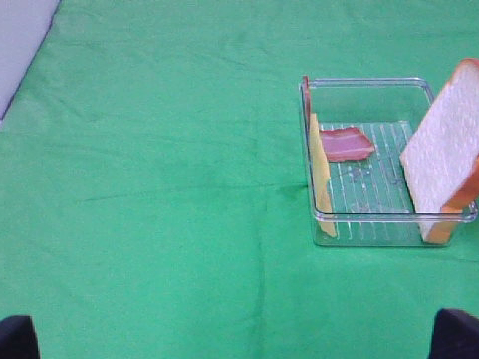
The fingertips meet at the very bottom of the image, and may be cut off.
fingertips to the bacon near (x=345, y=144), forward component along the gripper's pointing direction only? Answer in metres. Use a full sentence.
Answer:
The gripper's remaining advance to be level with the bacon near (x=345, y=144) is 0.407 m.
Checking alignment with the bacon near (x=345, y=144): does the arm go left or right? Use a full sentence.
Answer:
The bacon near (x=345, y=144) lies to the gripper's right.
